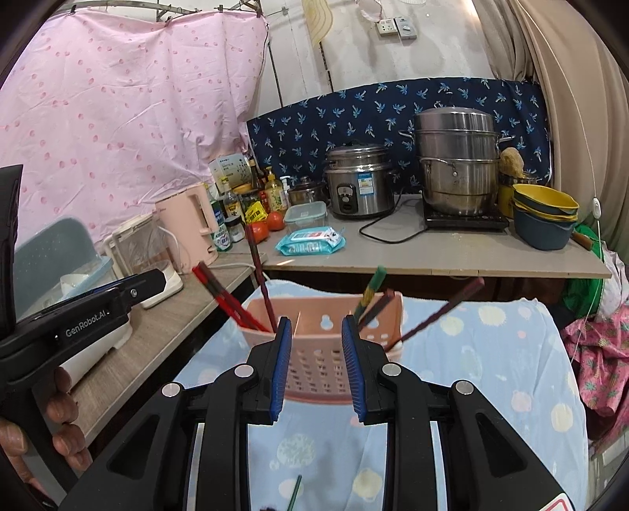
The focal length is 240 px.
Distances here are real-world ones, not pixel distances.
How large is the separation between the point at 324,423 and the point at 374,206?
70.8 cm

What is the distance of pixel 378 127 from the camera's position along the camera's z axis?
897mm

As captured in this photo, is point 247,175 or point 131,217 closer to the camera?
point 131,217

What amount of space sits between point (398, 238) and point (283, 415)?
555 millimetres

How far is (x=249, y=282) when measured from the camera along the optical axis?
0.66m

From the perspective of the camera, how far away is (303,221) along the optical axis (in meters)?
0.79

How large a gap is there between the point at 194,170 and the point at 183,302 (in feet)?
2.10

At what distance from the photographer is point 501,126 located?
0.67 meters

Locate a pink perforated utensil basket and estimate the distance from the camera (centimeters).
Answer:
(322, 345), 24.1 centimeters

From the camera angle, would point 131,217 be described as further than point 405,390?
Yes

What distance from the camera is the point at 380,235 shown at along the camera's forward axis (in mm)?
716

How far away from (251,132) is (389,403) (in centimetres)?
134.3

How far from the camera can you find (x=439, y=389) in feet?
0.23

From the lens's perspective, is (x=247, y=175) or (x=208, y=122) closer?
(x=208, y=122)

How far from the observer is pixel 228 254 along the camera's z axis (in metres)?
0.74

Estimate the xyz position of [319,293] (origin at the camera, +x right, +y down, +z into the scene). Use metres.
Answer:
(0.008, 0.066, 0.539)

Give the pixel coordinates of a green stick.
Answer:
(294, 493)

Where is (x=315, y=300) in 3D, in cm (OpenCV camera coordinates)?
(-0.1, 4.4, 29.4)

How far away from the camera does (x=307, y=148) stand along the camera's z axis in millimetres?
1080
